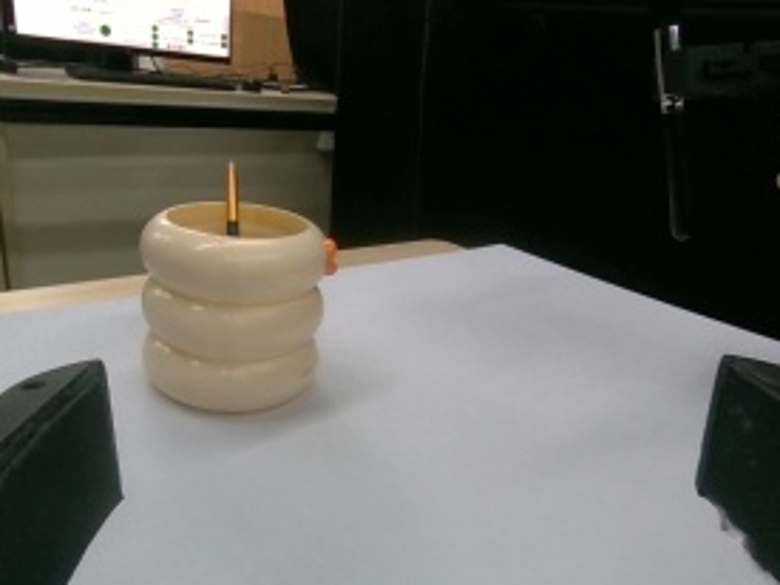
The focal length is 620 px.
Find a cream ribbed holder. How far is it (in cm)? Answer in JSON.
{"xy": [231, 310], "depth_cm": 31.4}
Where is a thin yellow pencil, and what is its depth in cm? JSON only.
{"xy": [231, 194], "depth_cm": 36.5}
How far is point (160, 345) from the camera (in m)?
0.34
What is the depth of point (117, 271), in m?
1.63
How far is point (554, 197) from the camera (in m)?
1.39
